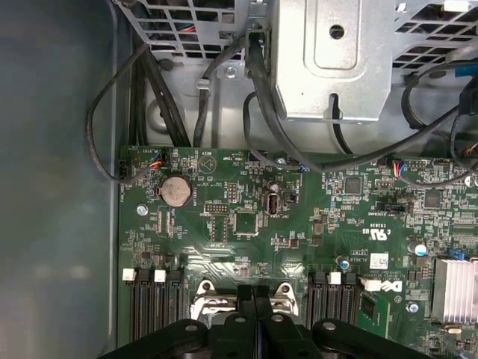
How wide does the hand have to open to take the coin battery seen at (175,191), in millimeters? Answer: About 21 millimeters, judging by the image.
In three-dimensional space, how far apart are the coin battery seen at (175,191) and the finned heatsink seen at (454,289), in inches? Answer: I get 8.0 inches.
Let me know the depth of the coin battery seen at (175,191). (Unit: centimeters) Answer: Estimated at 19.9 centimeters.
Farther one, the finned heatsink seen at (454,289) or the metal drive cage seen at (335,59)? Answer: My answer is the finned heatsink.
